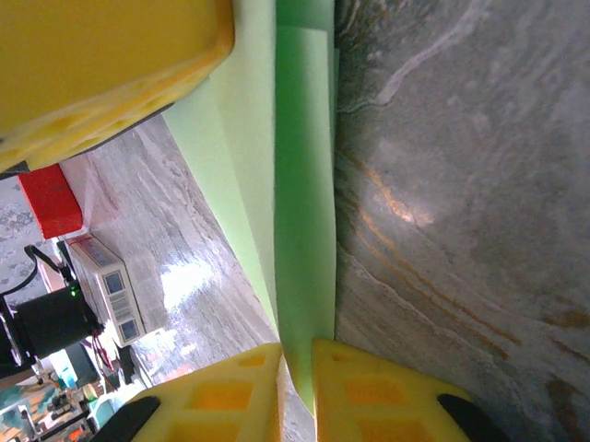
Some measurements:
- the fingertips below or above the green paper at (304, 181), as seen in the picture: Below
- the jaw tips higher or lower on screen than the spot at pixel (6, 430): Higher
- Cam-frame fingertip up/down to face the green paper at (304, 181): Up
